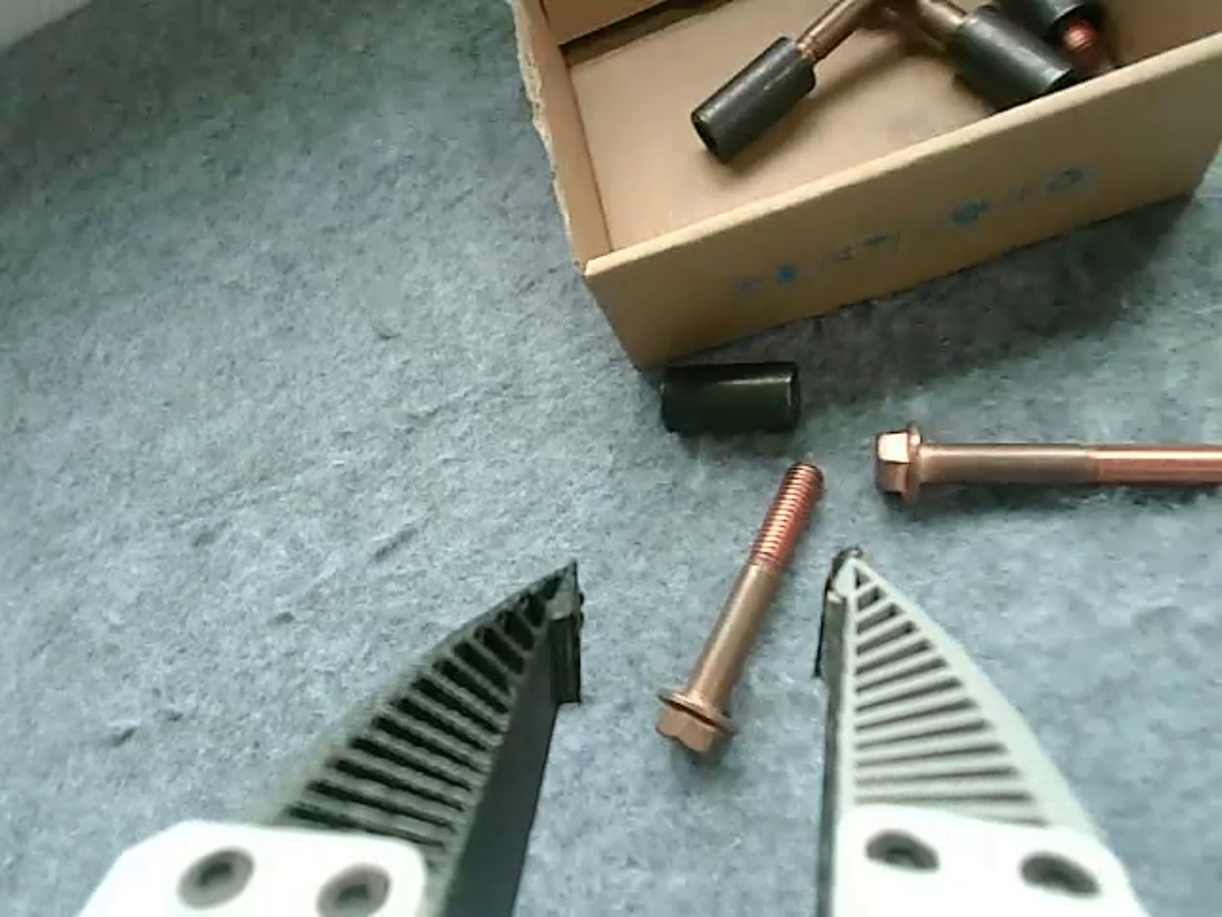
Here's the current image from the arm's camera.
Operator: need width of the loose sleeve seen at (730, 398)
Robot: 1.8cm
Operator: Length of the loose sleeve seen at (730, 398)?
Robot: 3.6cm
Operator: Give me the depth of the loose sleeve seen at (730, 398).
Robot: 22.0cm
